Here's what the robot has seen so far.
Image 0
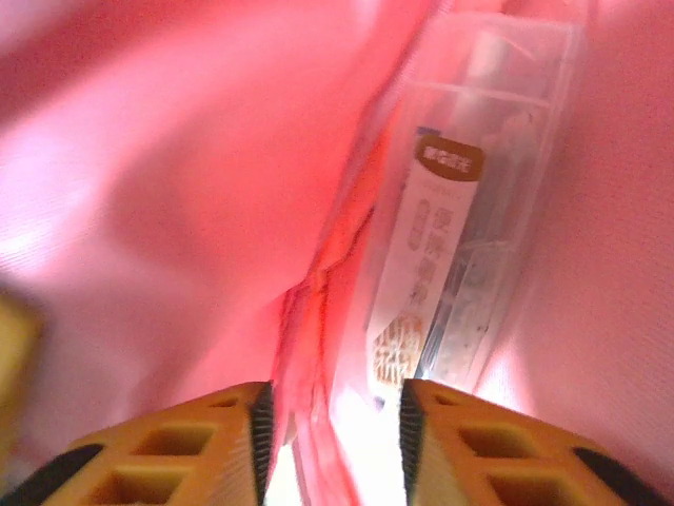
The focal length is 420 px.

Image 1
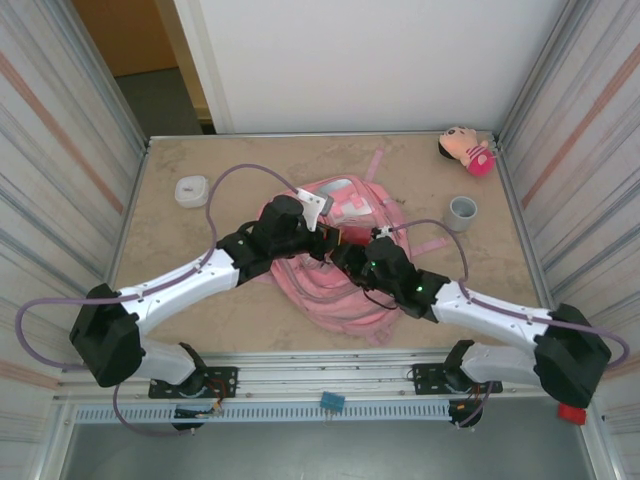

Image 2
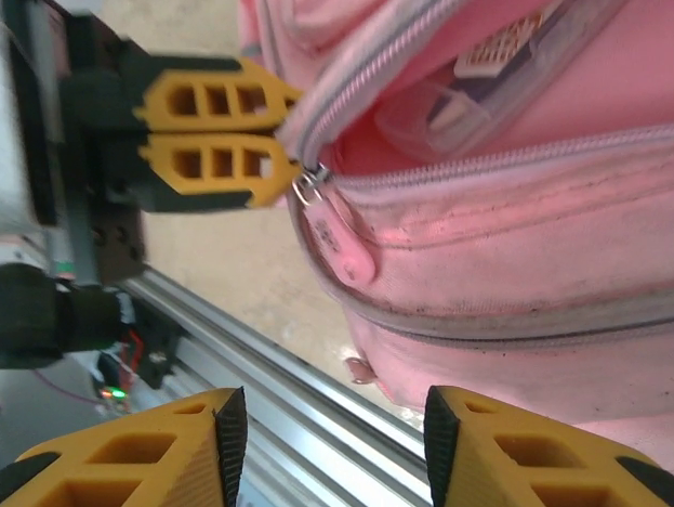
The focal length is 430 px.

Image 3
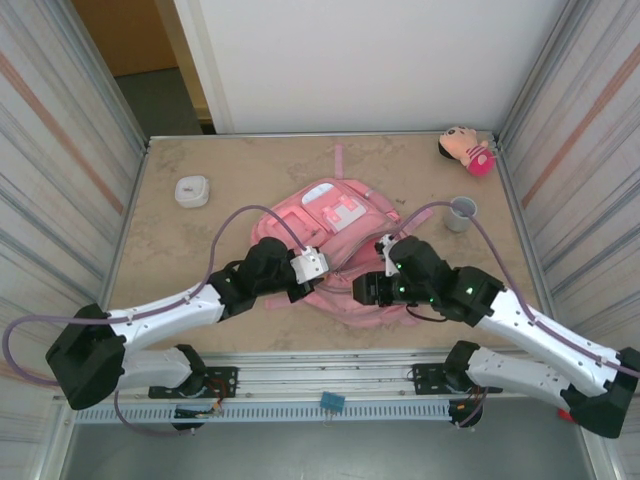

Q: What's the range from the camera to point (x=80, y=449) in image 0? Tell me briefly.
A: 2.5 inches from the camera.
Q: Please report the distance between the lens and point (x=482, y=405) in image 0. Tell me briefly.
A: It's 3.0 inches away.
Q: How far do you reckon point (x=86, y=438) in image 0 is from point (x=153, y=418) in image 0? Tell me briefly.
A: Just about 0.4 inches.
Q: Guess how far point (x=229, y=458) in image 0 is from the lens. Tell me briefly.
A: Maybe 2.6 inches.
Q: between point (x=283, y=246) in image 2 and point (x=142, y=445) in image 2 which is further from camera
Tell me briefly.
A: Point (x=283, y=246) in image 2 is the farther one.
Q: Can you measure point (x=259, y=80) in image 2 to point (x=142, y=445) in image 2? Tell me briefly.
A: I'd say 4.9 inches.
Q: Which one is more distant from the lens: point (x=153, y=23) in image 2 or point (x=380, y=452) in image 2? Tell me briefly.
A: point (x=153, y=23) in image 2
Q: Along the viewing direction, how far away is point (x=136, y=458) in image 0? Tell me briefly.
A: The camera is 2.4 inches from point (x=136, y=458) in image 0.
